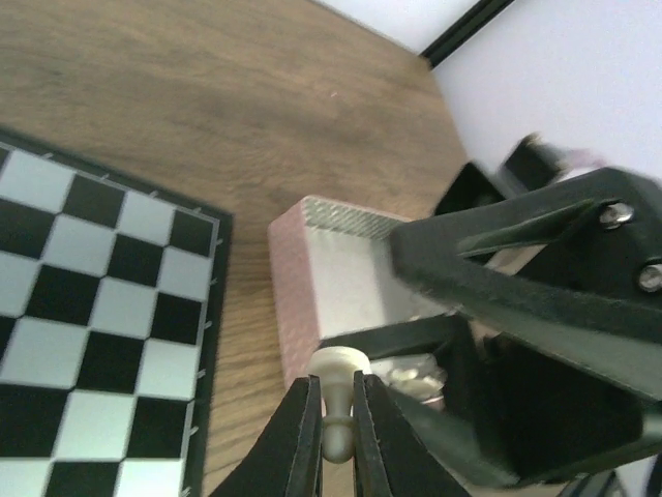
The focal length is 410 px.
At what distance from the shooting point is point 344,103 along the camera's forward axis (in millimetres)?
517

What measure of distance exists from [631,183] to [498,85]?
2.282 ft

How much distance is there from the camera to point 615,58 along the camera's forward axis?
1.933ft

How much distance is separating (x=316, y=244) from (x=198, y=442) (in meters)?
0.196

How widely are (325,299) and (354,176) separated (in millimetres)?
170

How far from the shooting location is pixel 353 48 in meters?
0.589

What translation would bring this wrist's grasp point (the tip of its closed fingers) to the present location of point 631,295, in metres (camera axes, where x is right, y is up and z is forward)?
(0.075, 0.024, 0.007)

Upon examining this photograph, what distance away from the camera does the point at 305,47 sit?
1.670ft

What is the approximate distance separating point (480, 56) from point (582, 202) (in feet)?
2.437

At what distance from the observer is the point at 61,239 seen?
0.758 ft

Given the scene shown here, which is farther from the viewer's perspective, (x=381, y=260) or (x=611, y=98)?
(x=611, y=98)

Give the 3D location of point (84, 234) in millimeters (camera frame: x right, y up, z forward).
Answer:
(-150, 10, 240)

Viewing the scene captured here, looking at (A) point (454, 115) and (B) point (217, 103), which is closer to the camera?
(B) point (217, 103)

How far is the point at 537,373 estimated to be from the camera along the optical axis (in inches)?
5.66

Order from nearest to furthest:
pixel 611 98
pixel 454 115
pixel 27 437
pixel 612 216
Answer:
pixel 612 216 → pixel 27 437 → pixel 611 98 → pixel 454 115

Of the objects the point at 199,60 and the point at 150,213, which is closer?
the point at 150,213

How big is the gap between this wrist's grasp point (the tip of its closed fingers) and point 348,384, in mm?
4

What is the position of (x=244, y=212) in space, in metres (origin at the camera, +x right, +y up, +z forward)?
(-0.077, 0.033, 0.346)

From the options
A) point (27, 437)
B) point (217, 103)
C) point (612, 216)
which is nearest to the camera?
point (612, 216)

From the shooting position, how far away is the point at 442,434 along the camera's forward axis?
138 mm

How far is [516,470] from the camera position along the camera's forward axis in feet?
0.458

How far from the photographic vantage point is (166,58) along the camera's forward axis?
35.5 cm

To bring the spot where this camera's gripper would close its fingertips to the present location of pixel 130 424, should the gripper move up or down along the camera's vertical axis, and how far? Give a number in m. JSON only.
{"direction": "down", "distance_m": 0.059}

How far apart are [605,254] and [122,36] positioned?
1.255 ft

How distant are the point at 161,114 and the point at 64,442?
24.5 cm

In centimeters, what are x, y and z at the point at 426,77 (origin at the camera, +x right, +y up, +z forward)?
(16.5, 31.5, 72.6)

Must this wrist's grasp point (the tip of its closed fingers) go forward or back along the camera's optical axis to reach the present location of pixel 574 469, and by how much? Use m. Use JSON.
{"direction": "forward", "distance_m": 0.032}
